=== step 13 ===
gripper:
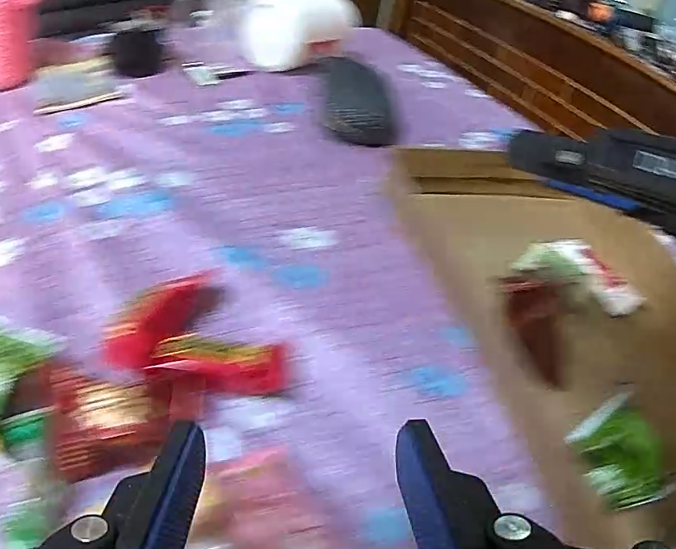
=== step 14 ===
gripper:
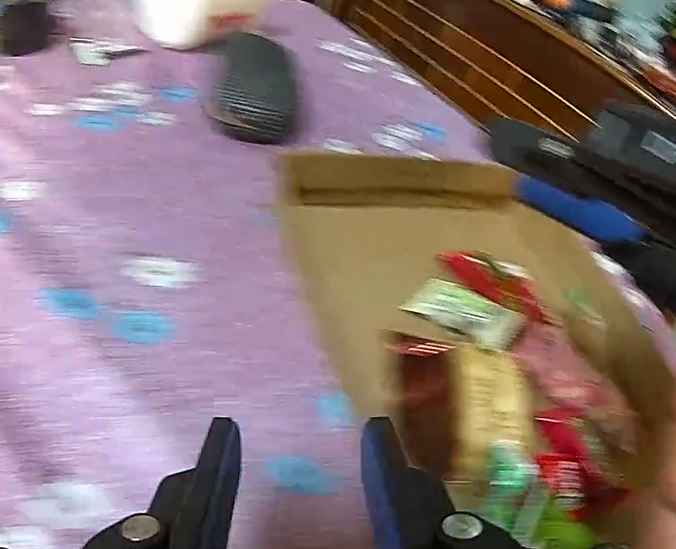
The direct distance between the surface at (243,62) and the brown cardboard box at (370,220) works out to 16.3cm.
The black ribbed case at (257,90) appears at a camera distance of 33.4cm.
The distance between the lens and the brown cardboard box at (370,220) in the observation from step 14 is 31.6cm.
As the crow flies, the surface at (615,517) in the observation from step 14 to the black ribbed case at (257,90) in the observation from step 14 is 35.2cm.
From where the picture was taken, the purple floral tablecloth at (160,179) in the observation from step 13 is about 32.0cm away.
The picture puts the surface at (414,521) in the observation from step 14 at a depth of 7.9cm.
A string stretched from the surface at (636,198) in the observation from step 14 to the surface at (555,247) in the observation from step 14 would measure 22.9cm.
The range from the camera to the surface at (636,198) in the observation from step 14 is 12.5cm.
